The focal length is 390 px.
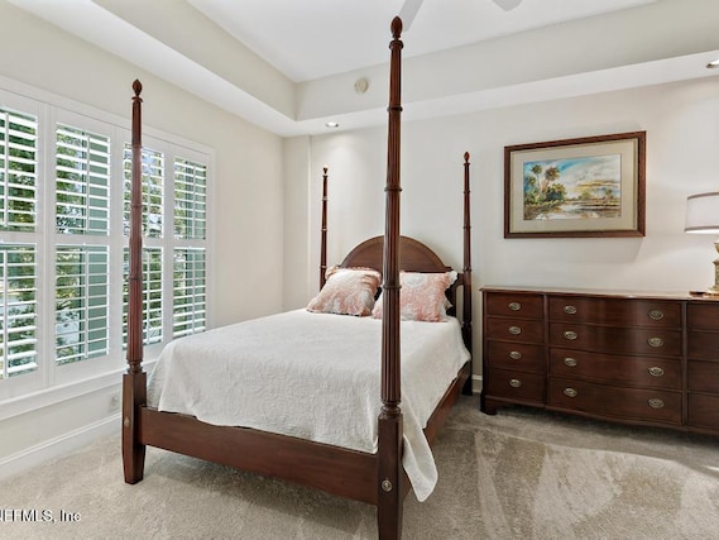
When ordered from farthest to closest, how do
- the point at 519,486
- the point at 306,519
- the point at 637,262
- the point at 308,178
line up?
the point at 308,178, the point at 637,262, the point at 519,486, the point at 306,519

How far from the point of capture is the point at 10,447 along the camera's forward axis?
1989 mm

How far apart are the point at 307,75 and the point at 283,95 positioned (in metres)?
0.29

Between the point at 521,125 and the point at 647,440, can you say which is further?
the point at 521,125

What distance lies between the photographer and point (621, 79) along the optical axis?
2.91 m

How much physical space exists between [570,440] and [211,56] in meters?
3.62

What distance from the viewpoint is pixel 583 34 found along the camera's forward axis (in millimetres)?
2804

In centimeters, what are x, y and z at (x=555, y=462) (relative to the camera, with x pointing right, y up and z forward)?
(114, -112, 230)

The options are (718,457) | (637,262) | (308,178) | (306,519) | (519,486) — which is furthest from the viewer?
(308,178)

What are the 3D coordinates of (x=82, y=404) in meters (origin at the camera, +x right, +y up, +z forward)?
(-1.73, -0.83, 2.33)

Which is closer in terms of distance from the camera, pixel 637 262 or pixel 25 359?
pixel 25 359

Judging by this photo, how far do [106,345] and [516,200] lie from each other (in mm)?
3344

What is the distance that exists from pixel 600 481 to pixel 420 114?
120 inches

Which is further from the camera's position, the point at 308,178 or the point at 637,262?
the point at 308,178

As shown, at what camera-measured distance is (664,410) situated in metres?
2.57

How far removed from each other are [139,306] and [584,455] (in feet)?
8.84

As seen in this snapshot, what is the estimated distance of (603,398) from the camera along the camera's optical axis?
2.69 m

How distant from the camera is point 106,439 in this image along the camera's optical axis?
7.97 ft

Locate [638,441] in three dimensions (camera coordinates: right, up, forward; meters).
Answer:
(1.82, -1.12, 2.60)

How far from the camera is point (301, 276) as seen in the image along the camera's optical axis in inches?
167

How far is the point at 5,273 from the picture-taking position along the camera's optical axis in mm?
1942

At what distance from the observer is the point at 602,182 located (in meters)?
3.14

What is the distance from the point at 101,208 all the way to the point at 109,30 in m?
1.05
